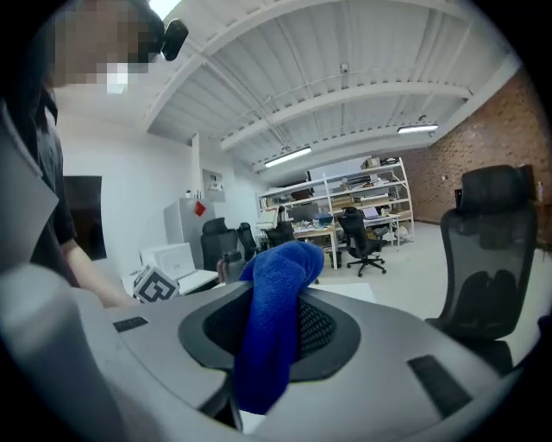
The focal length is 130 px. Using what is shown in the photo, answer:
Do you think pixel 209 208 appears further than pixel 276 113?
No

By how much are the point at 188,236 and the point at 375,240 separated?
249.8cm

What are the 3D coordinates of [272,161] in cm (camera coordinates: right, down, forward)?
(0.0, -133.4, 282.7)

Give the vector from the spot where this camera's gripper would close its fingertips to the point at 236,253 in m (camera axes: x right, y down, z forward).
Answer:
(-0.174, 0.120, 0.540)

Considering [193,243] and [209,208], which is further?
[209,208]

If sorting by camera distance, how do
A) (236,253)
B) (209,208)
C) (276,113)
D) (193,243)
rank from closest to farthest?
(236,253) → (193,243) → (209,208) → (276,113)

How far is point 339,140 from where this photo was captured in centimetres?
269.4

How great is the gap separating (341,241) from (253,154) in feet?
10.074

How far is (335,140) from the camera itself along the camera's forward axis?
2.727 meters

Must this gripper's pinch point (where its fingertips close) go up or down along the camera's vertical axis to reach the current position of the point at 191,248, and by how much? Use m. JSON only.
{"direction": "down", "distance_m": 0.274}

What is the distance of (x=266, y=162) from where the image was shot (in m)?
2.920

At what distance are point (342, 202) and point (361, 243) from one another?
1366 mm

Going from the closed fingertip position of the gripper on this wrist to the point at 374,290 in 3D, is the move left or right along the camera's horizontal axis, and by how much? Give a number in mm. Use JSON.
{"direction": "right", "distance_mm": 1251}

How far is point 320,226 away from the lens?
240.8 cm

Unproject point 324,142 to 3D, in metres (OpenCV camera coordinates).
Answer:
(1.310, -1.933, 2.850)

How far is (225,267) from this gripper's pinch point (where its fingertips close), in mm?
572

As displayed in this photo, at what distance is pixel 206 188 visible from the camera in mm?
2028

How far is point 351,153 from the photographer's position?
2.925 m

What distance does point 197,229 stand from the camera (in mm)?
1452

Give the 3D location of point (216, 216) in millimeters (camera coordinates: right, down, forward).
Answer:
(-955, -58, 2166)

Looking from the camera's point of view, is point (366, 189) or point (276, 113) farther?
point (366, 189)

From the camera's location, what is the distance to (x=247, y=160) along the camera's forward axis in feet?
11.097

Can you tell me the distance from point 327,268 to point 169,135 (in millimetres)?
3595

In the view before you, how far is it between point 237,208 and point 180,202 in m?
1.433

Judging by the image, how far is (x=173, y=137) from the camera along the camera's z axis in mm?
1707

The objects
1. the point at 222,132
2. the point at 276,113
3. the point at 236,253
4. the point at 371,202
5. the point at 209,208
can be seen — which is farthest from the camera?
the point at 371,202

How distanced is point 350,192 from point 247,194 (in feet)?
7.981
